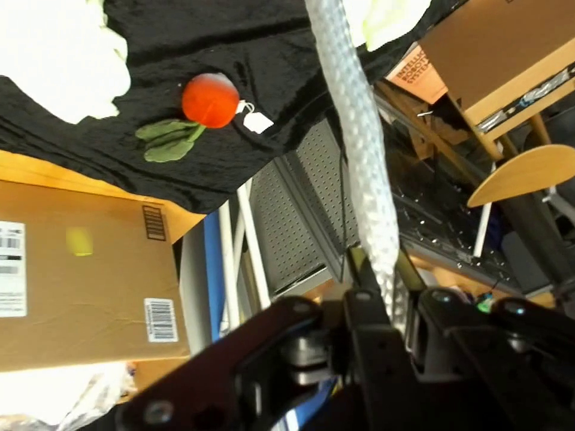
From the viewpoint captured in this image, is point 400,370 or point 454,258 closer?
point 400,370

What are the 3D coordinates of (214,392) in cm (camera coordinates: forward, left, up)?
(8.9, 1.5, -3.6)

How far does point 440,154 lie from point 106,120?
88.77 inches

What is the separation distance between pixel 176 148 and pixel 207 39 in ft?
0.584

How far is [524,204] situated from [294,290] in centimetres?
216.5

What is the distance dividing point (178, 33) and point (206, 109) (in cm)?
10.3

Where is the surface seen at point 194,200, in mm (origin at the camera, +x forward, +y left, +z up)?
(901, 188, 31)

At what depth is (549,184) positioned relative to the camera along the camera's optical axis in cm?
176.5

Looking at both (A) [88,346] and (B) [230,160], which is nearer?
(A) [88,346]

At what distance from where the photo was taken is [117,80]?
54.8 centimetres

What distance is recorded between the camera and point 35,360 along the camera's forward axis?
0.602 m

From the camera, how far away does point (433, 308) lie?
12.1cm

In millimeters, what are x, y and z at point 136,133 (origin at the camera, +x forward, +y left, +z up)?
(698, 237, 129)

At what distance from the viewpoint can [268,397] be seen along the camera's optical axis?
113 mm

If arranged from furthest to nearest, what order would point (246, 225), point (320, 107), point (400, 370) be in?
point (246, 225)
point (320, 107)
point (400, 370)

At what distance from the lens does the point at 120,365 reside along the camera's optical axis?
0.791 metres

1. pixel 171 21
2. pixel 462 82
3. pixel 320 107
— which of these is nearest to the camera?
pixel 171 21

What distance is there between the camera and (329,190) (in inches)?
59.90

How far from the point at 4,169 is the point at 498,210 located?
11.020ft

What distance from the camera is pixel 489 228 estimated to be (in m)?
3.204

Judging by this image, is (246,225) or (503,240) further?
(503,240)

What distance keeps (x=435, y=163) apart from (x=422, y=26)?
79.40 inches

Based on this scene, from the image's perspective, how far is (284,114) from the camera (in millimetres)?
755
